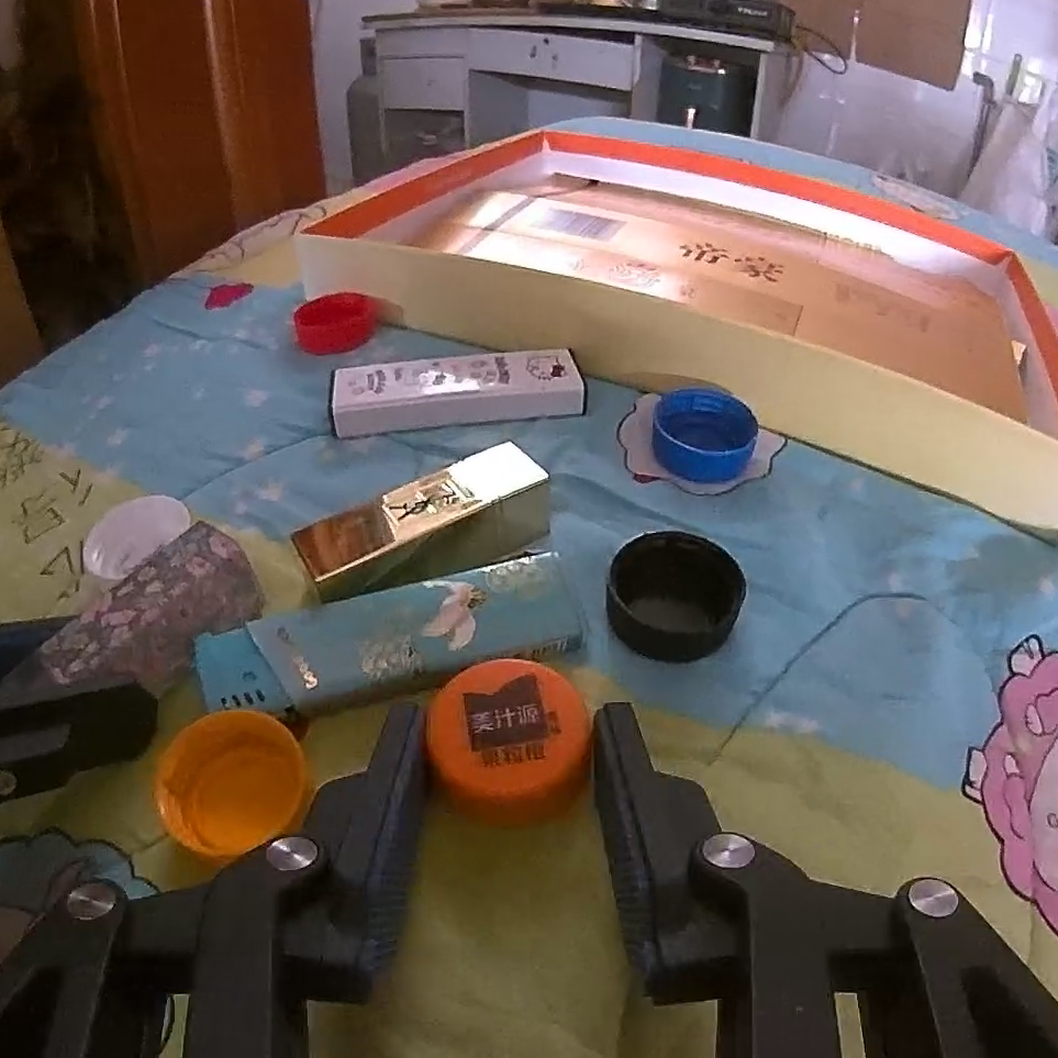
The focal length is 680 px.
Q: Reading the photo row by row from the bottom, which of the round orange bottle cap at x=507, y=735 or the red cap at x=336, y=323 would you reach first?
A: the round orange bottle cap
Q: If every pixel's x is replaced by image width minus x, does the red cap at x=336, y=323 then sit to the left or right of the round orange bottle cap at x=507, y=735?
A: right
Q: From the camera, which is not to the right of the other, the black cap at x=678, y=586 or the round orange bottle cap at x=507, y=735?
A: the round orange bottle cap
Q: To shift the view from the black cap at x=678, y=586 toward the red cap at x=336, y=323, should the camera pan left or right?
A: left
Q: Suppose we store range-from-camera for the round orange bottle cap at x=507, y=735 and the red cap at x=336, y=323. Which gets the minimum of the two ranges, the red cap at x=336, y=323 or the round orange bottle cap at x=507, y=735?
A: the round orange bottle cap
